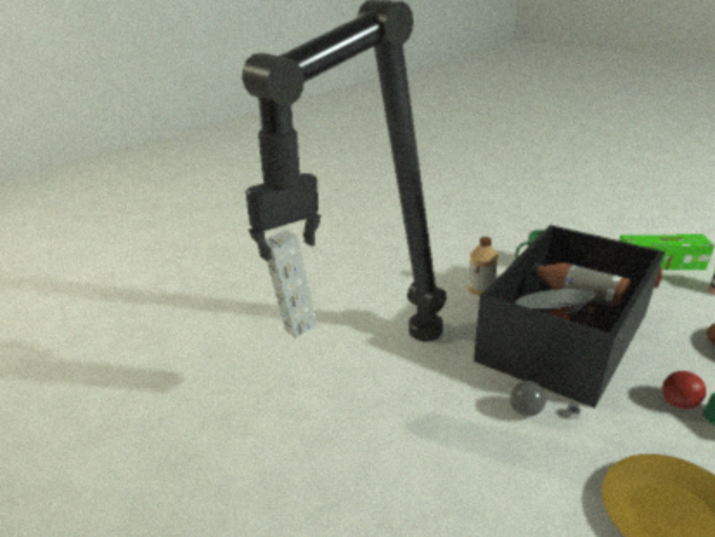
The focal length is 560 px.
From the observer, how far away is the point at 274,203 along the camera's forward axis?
0.855 meters

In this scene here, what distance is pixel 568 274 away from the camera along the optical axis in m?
1.189

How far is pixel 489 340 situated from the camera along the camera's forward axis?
3.732 ft

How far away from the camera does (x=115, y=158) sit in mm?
2490

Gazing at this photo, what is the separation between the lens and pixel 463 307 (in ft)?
4.497

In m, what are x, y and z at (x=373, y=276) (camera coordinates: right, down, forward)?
(0.041, 0.024, 1.521)

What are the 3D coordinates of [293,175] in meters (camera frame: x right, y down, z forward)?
(-0.096, -0.136, 0.847)

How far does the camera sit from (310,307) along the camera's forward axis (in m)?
0.983

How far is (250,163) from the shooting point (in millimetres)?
2355

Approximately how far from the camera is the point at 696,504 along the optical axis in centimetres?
85.1

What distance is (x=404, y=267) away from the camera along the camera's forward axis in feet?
5.098
